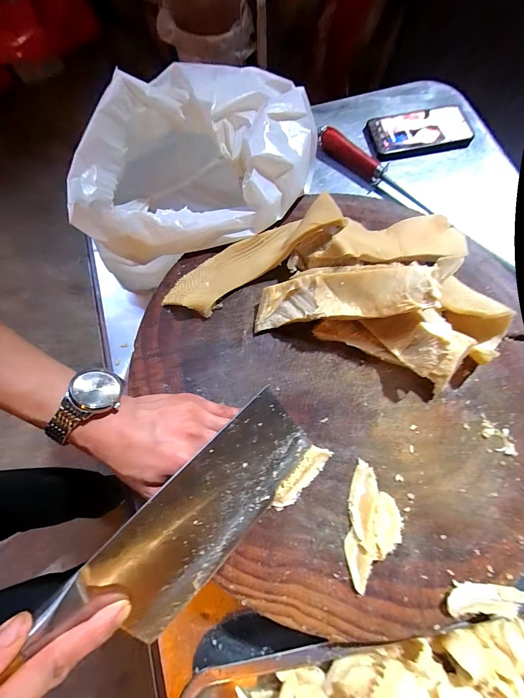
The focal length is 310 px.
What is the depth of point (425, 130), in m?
0.51
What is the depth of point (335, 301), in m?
0.31
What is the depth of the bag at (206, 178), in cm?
42.3
